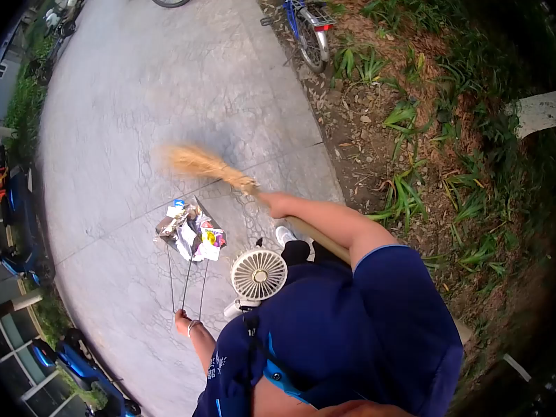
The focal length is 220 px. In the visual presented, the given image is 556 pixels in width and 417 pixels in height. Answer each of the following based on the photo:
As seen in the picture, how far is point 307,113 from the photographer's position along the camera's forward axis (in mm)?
1270

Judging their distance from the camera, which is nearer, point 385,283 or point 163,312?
point 385,283

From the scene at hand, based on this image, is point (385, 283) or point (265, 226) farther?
point (265, 226)

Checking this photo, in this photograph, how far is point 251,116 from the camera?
1.290 metres

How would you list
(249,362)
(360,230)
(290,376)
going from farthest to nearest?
(360,230), (249,362), (290,376)

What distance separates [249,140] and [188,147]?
39.2cm

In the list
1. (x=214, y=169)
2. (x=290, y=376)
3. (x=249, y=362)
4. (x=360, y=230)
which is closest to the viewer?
(x=290, y=376)

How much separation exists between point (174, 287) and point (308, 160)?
130.7 centimetres

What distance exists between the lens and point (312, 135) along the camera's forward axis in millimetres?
1275

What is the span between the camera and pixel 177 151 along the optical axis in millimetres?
1156

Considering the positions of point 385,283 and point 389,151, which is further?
point 389,151

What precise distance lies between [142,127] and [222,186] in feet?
2.800

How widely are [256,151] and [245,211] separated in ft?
1.260

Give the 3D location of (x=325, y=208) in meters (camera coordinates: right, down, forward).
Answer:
(0.101, 0.001, 0.449)

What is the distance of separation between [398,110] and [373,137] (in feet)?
0.836

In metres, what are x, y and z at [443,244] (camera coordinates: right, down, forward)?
(1.206, 0.268, 1.209)

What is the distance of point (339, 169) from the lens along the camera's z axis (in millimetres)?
1307

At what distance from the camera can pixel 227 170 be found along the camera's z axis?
2.769ft

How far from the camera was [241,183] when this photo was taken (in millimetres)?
755

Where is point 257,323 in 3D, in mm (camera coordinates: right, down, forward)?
(-32, 165, 278)

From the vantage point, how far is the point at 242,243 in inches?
53.57

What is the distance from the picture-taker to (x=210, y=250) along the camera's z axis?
3.190 feet

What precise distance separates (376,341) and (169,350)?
191.9 cm
